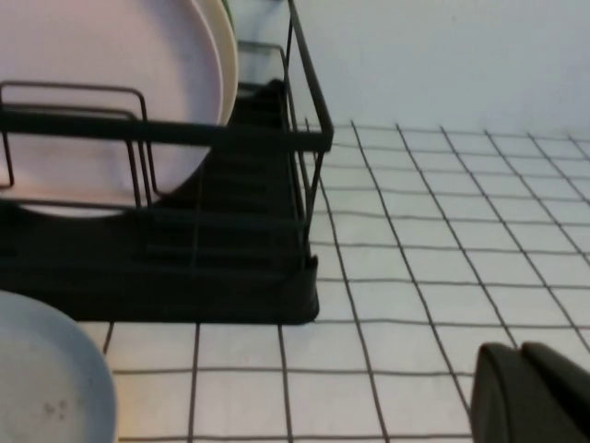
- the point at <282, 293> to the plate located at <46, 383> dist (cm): 14.2
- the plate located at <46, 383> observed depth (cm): 29.5
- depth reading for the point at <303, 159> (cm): 50.7
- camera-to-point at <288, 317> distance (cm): 35.6
